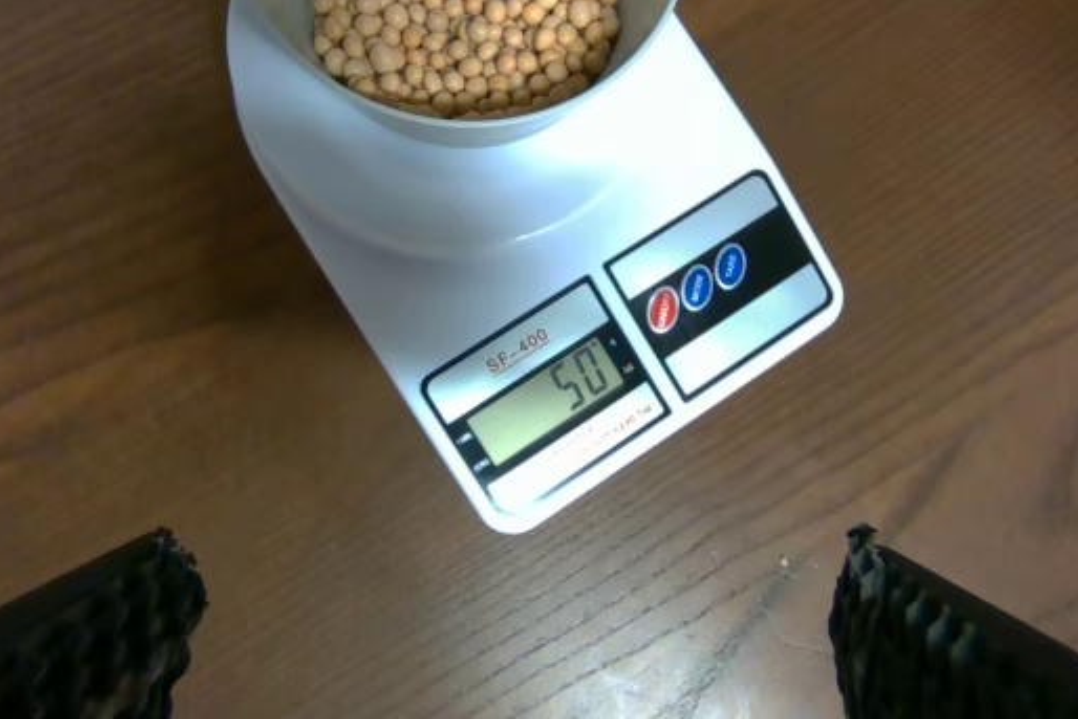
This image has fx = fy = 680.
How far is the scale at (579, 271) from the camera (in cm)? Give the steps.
True span ~ 15.0 cm
Opposite edges: (337, 286), (701, 54)
Apparent span = sqrt((701 - 337)**2 + (286 - 54)**2) = 432 px
Depth = focal length * true span / apparent span = 680 * 15.0 / 432 = 23.6 cm
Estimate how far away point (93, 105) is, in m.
0.24
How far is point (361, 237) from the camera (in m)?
0.21
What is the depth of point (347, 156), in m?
0.21
